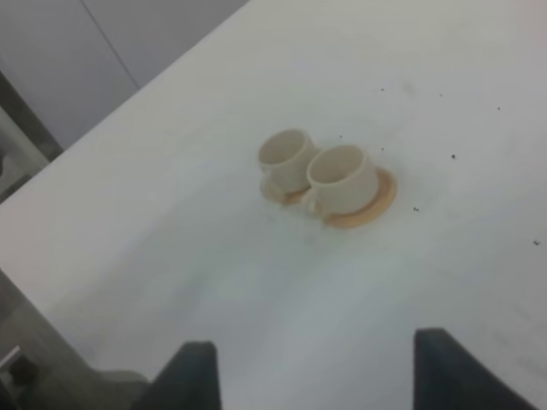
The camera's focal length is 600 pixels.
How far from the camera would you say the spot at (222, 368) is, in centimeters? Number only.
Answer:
46.2
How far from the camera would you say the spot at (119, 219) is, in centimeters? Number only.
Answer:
69.9
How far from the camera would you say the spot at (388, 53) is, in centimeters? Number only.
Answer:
73.0
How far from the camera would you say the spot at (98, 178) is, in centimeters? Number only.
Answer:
80.0
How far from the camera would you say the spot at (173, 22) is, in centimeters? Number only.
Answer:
152.7
